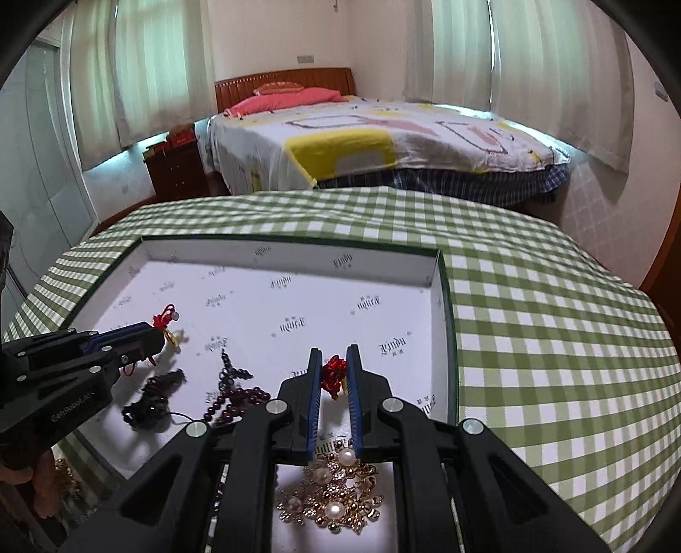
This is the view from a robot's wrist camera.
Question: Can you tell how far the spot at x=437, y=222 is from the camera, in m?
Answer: Close to 0.322 m.

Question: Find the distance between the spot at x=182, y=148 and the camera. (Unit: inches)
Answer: Maybe 60.5 in.

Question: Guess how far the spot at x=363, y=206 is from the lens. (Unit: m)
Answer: It's roughly 0.356 m from the lens.

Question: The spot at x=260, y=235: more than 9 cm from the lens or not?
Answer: yes

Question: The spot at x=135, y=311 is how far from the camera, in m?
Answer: About 0.207 m.

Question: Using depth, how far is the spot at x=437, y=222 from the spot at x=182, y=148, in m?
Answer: It's about 2.040 m.

